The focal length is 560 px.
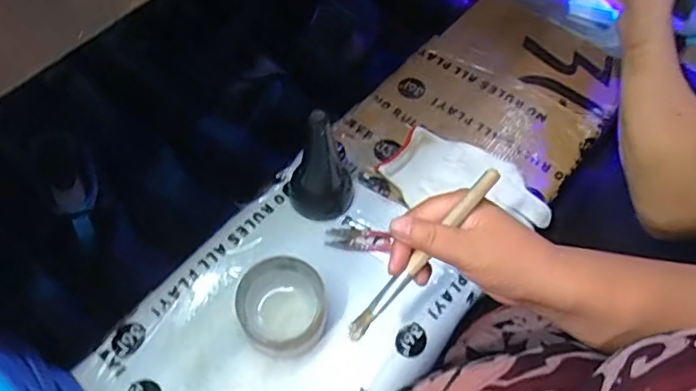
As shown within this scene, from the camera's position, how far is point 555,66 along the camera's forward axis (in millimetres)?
755

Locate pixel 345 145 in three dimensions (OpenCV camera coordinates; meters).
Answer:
(-0.002, -0.060, 0.664)

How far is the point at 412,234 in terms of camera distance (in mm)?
377

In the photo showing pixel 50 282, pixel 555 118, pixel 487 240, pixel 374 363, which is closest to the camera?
pixel 487 240

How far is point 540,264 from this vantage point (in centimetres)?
37.9

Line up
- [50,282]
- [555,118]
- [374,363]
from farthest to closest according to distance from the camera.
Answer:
[555,118], [50,282], [374,363]

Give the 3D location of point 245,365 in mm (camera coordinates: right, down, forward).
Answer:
(-98, 163, 533)

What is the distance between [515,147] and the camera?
2.201 feet

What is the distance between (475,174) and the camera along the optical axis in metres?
0.64

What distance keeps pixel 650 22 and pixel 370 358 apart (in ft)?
1.48

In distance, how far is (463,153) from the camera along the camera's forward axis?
25.53 inches

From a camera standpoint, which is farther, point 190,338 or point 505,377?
point 190,338

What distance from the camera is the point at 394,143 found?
0.67 metres

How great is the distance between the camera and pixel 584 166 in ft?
2.27

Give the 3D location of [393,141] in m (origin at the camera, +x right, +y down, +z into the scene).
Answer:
(0.055, -0.065, 0.672)

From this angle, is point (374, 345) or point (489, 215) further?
point (374, 345)

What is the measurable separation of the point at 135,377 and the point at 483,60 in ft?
1.85

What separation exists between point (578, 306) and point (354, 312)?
9.34 inches

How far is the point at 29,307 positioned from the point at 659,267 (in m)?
0.59

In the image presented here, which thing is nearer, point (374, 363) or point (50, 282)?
point (374, 363)

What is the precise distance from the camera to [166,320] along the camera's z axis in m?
0.55

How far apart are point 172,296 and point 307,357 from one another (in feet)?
0.49

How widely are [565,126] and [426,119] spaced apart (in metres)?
0.17
